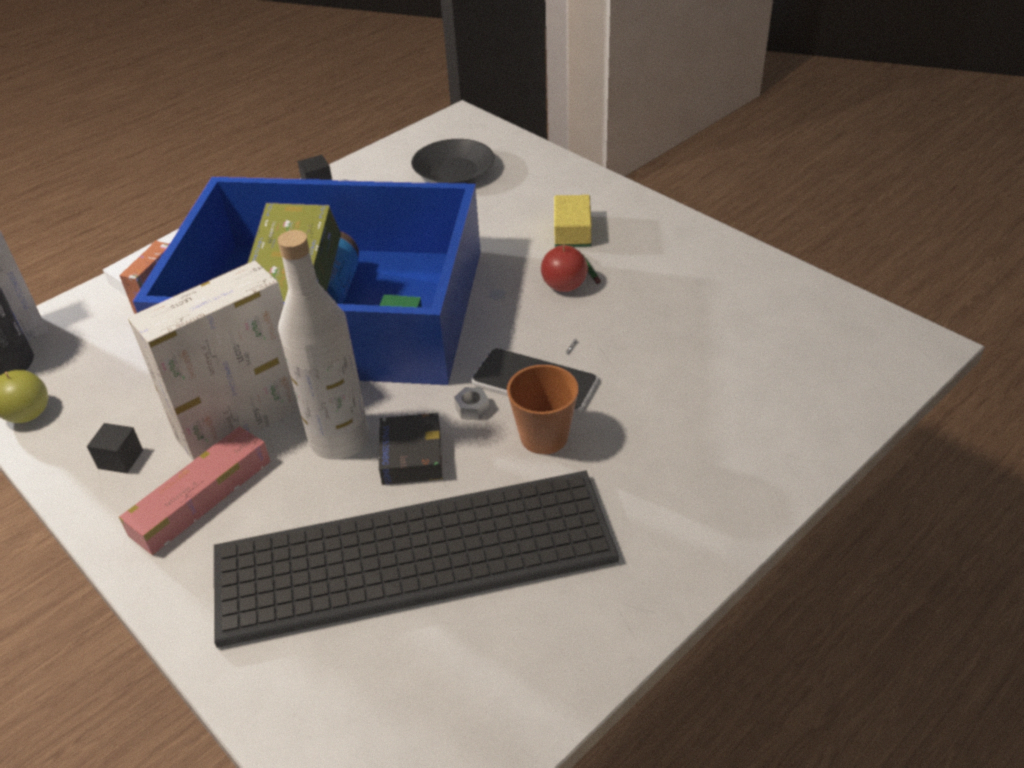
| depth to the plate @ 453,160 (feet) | 6 |
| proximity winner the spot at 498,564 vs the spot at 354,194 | spot at 498,564 |
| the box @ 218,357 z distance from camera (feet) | 4 |
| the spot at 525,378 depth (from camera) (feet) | 4 |
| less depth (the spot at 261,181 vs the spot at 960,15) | spot at 261,181 |
